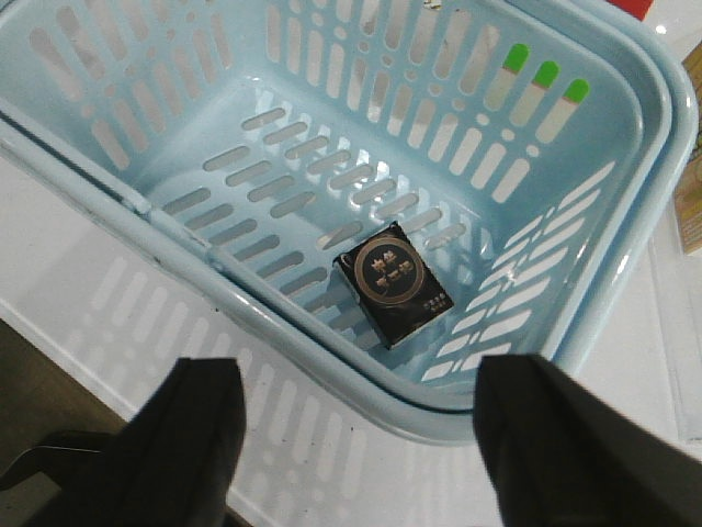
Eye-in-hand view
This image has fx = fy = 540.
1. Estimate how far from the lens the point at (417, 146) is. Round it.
41 centimetres.
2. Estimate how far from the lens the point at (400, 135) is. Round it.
42 centimetres.
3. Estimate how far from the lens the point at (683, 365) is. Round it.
41 centimetres.
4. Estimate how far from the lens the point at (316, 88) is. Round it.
43 centimetres.
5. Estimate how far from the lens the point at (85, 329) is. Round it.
38 centimetres.
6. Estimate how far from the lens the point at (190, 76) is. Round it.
40 centimetres.
